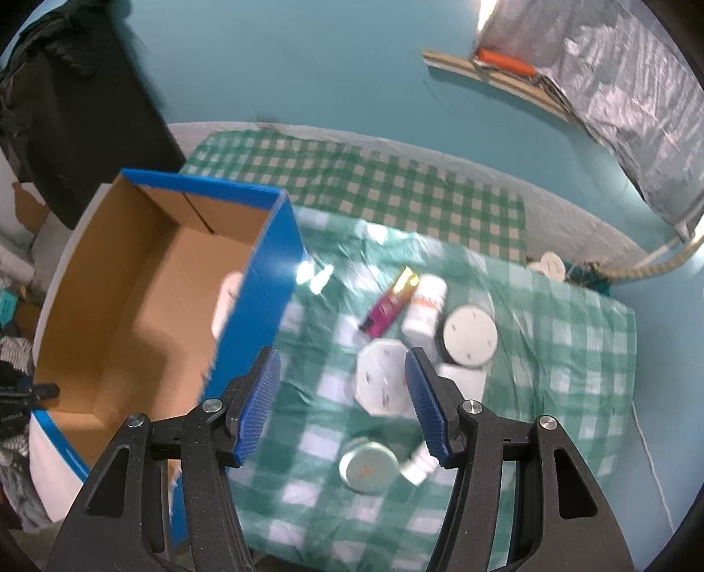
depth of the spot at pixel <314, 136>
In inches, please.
Estimated at 30.7 inches.
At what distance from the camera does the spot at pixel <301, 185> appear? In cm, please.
Close to 73.9 centimetres.
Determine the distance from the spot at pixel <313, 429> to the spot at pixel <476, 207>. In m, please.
About 0.720 metres apart.
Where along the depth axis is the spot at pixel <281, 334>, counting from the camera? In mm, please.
258 millimetres from the camera.
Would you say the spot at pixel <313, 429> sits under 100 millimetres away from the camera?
No
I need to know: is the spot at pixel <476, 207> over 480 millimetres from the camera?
Yes
